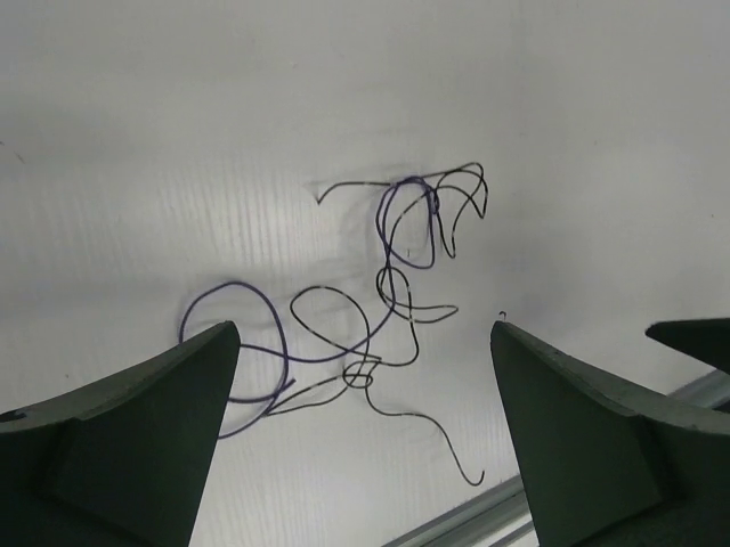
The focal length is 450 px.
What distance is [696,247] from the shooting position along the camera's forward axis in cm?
44.2

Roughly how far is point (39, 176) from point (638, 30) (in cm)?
43.6

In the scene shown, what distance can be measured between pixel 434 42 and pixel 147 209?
0.633 ft

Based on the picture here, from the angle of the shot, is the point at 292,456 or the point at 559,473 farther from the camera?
the point at 292,456

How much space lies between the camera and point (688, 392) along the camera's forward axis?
47.9cm

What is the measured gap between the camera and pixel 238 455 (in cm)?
24.5

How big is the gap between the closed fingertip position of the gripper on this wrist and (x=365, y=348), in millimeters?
125

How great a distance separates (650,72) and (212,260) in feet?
1.302

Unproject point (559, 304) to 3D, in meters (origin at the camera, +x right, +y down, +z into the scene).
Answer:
(0.167, 0.015, 0.351)

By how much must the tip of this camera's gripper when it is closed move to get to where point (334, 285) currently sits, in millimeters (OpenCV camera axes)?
(-9, -18, 107)

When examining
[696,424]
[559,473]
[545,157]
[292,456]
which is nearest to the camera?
[696,424]

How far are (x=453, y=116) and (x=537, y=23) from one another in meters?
0.103

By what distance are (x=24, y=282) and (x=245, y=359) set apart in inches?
4.11

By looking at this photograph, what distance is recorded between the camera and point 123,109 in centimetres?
19.7

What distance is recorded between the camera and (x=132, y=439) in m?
0.084

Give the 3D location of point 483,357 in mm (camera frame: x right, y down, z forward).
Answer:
(94, 52, 320)

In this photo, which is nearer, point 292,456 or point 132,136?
point 132,136

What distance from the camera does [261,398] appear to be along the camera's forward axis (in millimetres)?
246

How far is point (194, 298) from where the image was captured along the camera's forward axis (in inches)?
8.73

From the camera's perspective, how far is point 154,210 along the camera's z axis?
0.208 metres

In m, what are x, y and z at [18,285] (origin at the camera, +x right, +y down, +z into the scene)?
(-0.142, -0.001, 0.188)

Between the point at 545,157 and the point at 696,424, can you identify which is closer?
the point at 696,424

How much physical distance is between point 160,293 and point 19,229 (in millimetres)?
61

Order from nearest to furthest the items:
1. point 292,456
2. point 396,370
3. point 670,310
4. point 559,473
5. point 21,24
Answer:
point 559,473 < point 21,24 < point 292,456 < point 396,370 < point 670,310

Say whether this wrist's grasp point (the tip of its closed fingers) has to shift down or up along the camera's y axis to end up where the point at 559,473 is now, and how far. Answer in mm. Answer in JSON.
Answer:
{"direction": "down", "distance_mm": 24}

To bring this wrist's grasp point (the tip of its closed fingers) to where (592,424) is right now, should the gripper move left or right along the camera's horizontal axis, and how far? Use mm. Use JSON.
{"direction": "right", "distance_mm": 46}

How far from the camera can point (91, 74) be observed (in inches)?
7.46
